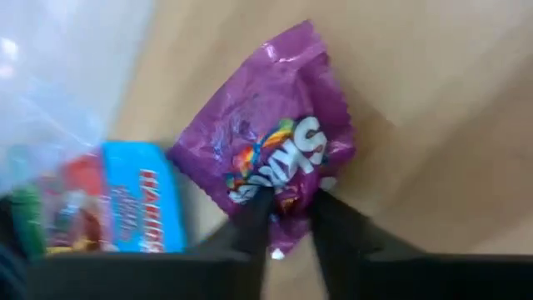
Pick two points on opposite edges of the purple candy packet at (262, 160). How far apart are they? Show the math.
Real size: about 6.0 cm
Edge pixels: (220, 206), (336, 82)
Size in pixels = sqrt((336 - 220)^2 + (206 - 82)^2) = 170 px
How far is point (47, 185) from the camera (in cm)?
14.7
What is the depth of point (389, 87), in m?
0.098
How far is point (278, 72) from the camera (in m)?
0.085
